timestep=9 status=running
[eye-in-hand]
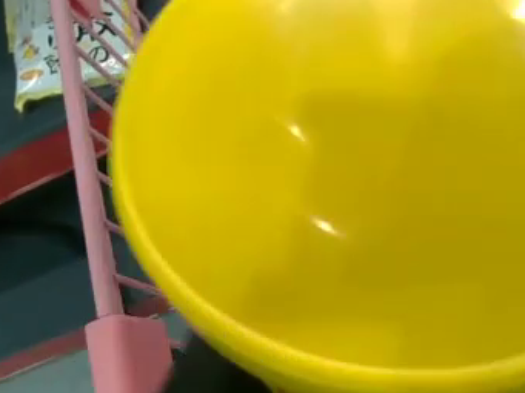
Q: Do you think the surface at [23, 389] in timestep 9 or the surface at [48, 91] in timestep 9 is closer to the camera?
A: surface at [48, 91] in timestep 9
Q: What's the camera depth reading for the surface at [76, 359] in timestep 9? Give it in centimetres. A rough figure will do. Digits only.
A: 97
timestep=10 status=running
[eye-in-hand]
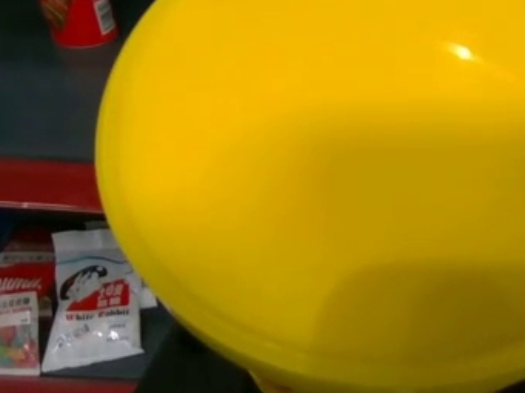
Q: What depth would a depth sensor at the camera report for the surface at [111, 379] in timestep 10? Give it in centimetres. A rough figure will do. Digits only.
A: 73
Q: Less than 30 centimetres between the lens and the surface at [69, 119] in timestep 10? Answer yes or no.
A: no
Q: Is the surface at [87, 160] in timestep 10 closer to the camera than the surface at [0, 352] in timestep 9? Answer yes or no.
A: yes
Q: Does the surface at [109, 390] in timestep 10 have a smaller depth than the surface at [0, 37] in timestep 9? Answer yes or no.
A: no
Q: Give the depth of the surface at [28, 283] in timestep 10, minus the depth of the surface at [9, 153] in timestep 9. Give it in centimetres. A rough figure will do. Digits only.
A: 28
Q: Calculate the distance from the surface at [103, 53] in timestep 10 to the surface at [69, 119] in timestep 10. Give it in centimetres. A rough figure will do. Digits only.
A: 12
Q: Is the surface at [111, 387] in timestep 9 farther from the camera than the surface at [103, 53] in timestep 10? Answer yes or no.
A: no
